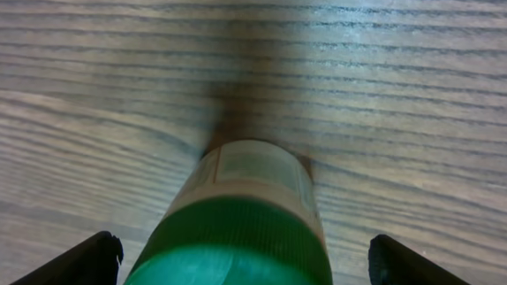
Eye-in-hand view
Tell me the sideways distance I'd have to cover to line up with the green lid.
0.4 cm to the left.
